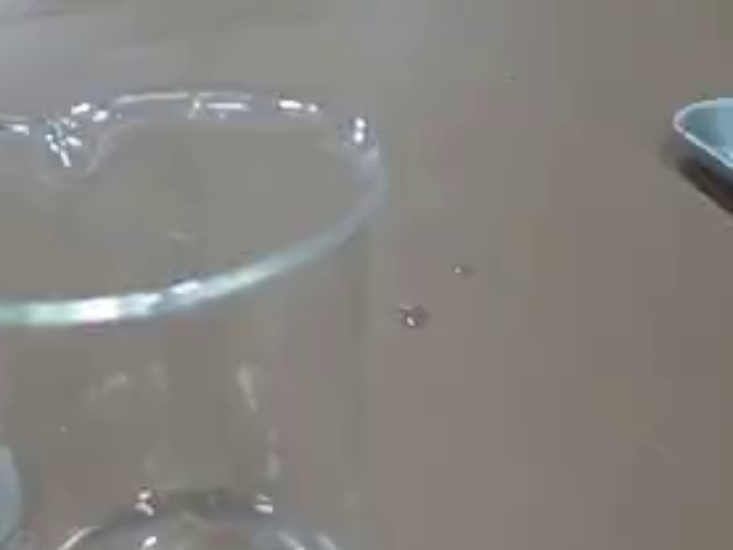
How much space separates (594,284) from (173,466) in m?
0.148

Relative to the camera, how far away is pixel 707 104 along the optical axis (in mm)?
388

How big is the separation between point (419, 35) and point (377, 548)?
15.03 inches

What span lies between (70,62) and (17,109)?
77 millimetres

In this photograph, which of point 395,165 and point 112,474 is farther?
point 395,165

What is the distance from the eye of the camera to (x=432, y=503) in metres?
0.225

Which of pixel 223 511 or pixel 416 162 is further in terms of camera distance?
pixel 416 162

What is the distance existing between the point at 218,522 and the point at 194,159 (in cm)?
9.5

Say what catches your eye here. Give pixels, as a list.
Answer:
- beaker [115, 466]

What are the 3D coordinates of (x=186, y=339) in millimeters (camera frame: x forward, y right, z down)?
(208, -37, 13)

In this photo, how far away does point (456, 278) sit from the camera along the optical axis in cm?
31.3

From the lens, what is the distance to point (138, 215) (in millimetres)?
238

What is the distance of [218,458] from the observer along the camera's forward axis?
215 millimetres

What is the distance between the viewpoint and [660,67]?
1.563 feet

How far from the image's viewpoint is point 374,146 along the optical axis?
1.330ft

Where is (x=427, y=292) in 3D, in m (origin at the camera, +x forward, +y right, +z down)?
(0.307, 0.017, 0.005)

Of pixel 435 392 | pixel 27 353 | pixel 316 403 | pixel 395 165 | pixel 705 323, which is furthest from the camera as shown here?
pixel 395 165

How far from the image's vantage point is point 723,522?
219 millimetres
